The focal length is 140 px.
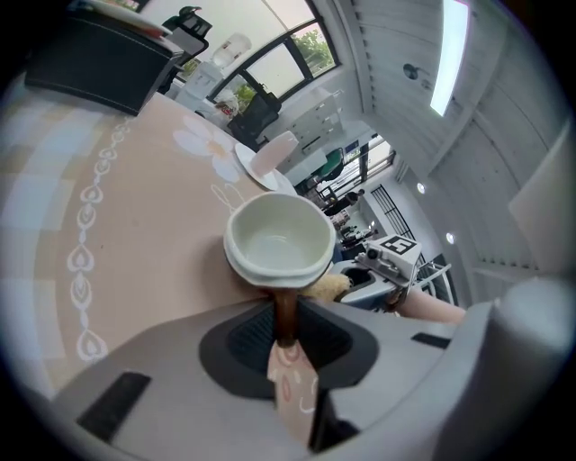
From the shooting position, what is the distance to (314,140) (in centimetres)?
215.2

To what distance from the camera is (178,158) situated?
0.449 feet

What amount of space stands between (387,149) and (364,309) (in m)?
5.349

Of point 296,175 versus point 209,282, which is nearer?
point 209,282

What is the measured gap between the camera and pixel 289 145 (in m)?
0.288

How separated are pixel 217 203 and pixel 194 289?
0.109 meters

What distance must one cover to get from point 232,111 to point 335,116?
163.7 centimetres

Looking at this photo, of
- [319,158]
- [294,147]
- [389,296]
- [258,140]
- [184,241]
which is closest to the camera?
[184,241]

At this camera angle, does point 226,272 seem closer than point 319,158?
Yes

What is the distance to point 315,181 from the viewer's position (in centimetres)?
343.4

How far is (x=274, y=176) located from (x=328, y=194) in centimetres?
377.2

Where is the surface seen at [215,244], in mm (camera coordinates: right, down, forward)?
(-73, 15, 133)

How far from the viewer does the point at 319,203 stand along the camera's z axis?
10.849 feet

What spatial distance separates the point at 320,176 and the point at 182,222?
11.110ft

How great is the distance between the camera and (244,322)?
6.3 centimetres

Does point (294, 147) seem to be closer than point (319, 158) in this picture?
Yes

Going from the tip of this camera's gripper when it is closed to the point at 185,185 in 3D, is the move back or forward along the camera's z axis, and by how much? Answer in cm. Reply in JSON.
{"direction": "forward", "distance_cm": 2.2}

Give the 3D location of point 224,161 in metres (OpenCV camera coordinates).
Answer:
(-0.114, -0.129, 0.228)

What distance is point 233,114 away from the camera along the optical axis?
4.972 feet

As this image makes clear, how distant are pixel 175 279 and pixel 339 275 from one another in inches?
6.42

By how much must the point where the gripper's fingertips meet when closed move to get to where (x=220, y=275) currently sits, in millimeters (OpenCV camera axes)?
(-71, -10, 10)

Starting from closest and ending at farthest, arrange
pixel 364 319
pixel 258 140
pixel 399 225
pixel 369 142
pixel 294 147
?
1. pixel 364 319
2. pixel 294 147
3. pixel 258 140
4. pixel 369 142
5. pixel 399 225

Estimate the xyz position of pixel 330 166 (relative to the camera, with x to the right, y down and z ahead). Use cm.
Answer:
(105.2, -149.0, 290.0)

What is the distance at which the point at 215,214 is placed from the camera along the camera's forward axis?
15.2 centimetres

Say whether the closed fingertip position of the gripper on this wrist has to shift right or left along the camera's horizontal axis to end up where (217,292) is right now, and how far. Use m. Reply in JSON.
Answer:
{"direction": "left", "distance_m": 0.069}

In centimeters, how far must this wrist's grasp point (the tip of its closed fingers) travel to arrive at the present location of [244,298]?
5.6

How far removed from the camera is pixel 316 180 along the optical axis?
134.33 inches
